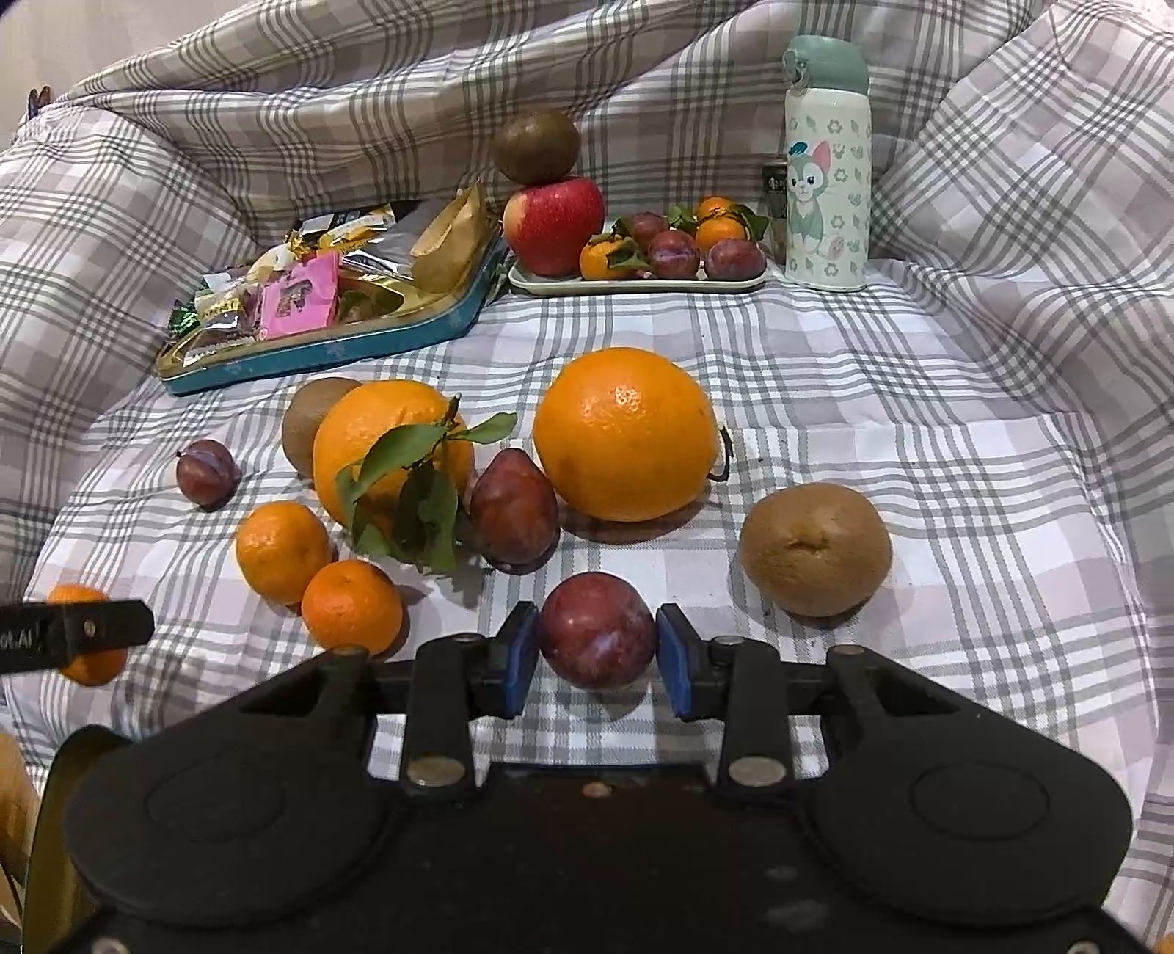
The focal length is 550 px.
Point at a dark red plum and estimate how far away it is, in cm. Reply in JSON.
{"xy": [599, 632], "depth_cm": 12.6}
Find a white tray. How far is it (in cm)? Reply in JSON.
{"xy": [639, 283], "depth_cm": 35.5}
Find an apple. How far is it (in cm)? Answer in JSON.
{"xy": [555, 224], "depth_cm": 35.4}
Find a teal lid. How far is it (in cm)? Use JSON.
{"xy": [834, 65], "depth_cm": 26.4}
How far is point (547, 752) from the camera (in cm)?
16.6
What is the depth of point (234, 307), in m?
0.337
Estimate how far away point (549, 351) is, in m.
0.330
